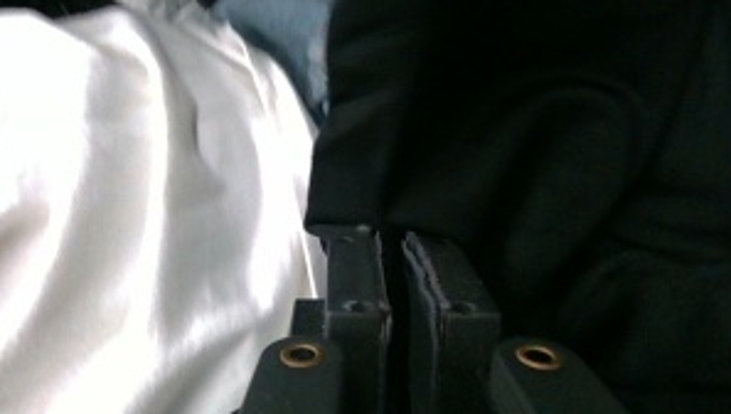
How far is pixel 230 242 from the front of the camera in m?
0.252

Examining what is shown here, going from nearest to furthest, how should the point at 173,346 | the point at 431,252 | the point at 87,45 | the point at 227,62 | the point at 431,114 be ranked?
the point at 431,252 → the point at 431,114 → the point at 173,346 → the point at 87,45 → the point at 227,62

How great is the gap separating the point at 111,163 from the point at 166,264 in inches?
2.32

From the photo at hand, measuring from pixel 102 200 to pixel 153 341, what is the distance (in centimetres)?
7.3

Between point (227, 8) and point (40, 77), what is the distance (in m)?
0.117

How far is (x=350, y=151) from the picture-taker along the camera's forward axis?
125 mm

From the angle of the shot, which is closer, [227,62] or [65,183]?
[65,183]

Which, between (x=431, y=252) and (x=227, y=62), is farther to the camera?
(x=227, y=62)

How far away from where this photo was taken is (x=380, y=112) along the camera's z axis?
118mm

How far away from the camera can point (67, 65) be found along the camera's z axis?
0.264m

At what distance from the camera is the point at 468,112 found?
13.5 centimetres

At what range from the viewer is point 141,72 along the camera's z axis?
0.897 feet

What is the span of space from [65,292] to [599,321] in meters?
0.212

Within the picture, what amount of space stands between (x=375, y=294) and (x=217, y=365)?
160 mm

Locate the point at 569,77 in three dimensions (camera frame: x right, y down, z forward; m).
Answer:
(0.051, -0.032, 0.138)

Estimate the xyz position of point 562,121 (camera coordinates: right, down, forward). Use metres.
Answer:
(0.050, -0.022, 0.142)

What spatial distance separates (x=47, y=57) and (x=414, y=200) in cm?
23.5

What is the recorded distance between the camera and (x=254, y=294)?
0.241 meters

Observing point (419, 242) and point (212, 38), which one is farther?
point (212, 38)

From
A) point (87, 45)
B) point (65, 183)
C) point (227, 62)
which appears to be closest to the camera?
point (65, 183)

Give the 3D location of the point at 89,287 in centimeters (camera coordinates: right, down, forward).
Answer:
(-12.3, 3.6, 23.1)

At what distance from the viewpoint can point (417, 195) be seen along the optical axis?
126mm

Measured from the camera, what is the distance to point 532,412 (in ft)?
0.196
